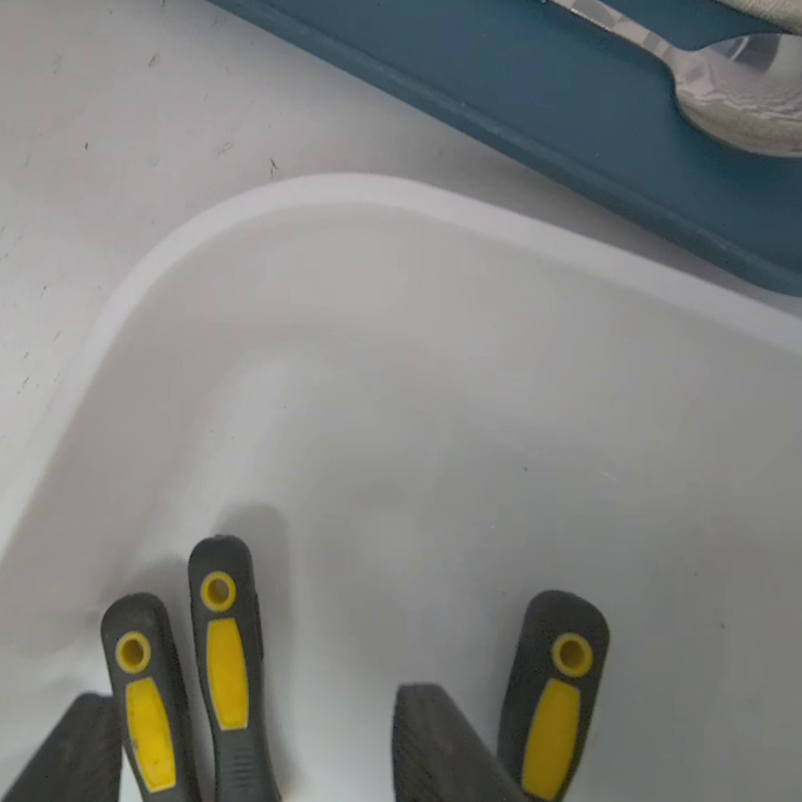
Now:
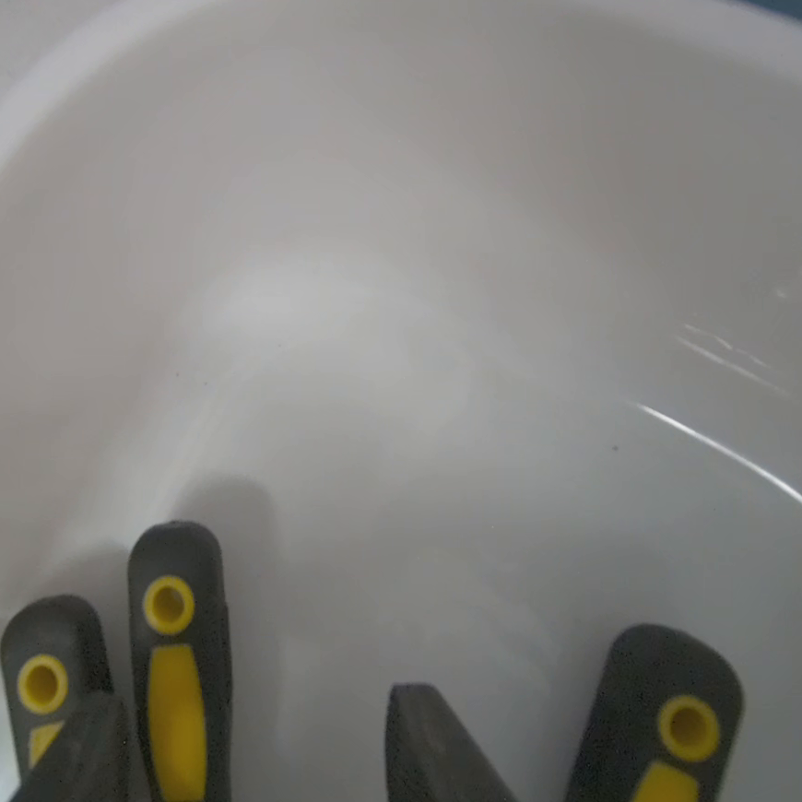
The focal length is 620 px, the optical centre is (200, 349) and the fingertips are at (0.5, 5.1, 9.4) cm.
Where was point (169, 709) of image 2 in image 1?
[220, 662]
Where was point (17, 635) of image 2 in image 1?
[112, 620]
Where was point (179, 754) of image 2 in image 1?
[227, 695]
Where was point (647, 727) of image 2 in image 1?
[545, 657]
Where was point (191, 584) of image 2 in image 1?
[232, 577]
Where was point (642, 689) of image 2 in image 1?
[544, 632]
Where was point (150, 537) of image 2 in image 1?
[201, 547]
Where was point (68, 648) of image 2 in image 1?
[150, 626]
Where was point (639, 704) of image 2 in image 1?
[541, 642]
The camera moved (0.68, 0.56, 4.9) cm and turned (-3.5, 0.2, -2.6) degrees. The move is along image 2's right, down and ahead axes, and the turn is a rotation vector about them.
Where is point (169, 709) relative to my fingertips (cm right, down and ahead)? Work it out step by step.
In image 1: (220, 662)
Lens distortion: small
With the camera's turn undone = (220, 662) rotated by (3.5, -0.2, 2.6) degrees = (204, 616)
Disparity in y = 616 - 709 = -93 px
Pixels from centre = 616 - 349 = 267 px
Depth = (focal length * move down - pixels from centre * move ahead) / disparity = (620 * 0.56 - 267 * 4.9) / (-93) = (347.2 - 1308.3) / (-93) = -961.1 / (-93) = 10.3 cm
Right of the camera: about -0.5 cm
Down from the camera: about 5.5 cm
Offset = (right, down, depth) - fingertips = (-0.5, 5.5, 10.3) - (0.5, 5.1, 9.4) = (-1.0, 0.4, 0.9) cm
Would the fingertips close on that exact spot? maybe
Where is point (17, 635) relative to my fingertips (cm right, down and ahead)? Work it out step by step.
In image 1: (112, 620)
Lens distortion: small
With the camera's turn undone = (112, 620) rotated by (3.5, -0.2, 2.6) degrees = (101, 572)
Disparity in x = 101 - 17 = 84 px
Pixels from centre = 101 - 200 = -99 px
Depth = (focal length * move right - pixels from centre * move ahead) / disparity = (620 * 0.68 - (-99) * 4.9) / 84 = (421.6 - (-485.1)) / 84 = 906.7 / 84 = 10.8 cm
Right of the camera: about -3.2 cm
Down from the camera: about 4.7 cm
Offset = (right, down, depth) - fingertips = (-3.2, 4.7, 10.8) - (0.5, 5.1, 9.4) = (-3.7, -0.4, 1.4) cm
Would the fingertips close on that exact spot? maybe
